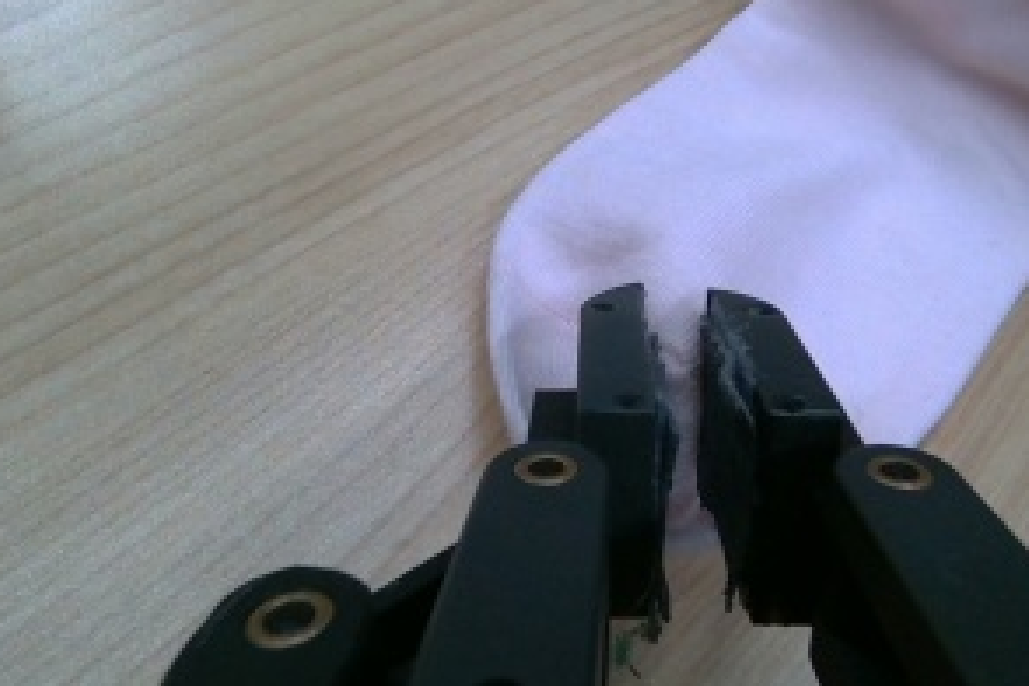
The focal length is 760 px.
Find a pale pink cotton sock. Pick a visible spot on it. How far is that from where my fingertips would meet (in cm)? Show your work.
Where the fingertips would meet: at (667, 386), depth ~ 11.2 cm
Pale pink cotton sock: at (852, 169), depth ~ 13.9 cm
Forward = object depth - fingertip depth = 13.9 - 11.2 = 2.7 cm
Right of the fingertips ~ 3.7 cm
Down from the fingertips ~ -3.8 cm
Straight-line distance = sqrt(forward**2 + right**2 + down**2) = sqrt(2.7**2 + 3.7**2 + (-3.8)**2) = 6.0 cm
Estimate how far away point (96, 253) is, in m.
0.101
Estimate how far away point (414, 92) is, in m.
0.132
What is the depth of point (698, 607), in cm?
9.4
